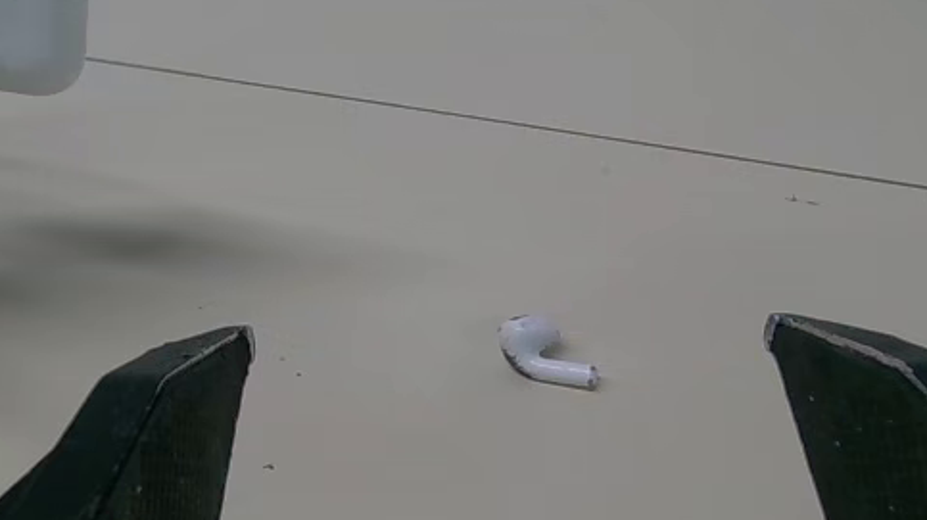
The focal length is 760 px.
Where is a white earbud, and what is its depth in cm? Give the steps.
Location: (526, 336)
Endpoints: (509, 320), (572, 387)
Size in pixels = √((572 − 509)² + (387 − 320)²) = 92 px
Physical size ≈ 2.5 cm
Depth = focal length × physical size ÷ size in pixels = 760 × 2.5 ÷ 92 = 20.7 cm
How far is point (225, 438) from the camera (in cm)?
9.3
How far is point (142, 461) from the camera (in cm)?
6.8
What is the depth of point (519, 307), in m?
0.23
